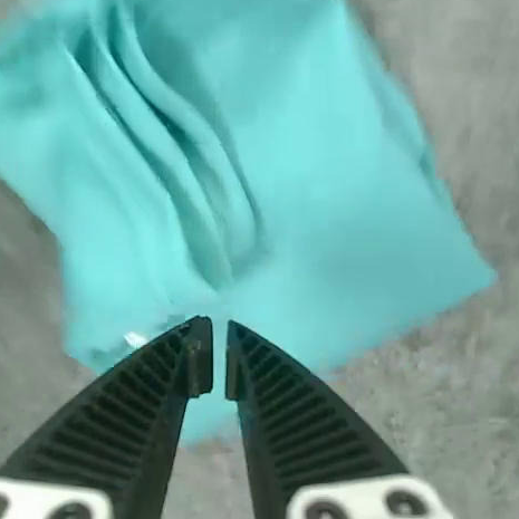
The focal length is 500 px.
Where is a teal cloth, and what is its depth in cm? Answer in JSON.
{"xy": [214, 144], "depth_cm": 18.6}
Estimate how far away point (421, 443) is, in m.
0.237
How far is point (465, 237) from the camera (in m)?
0.200
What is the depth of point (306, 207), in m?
0.194
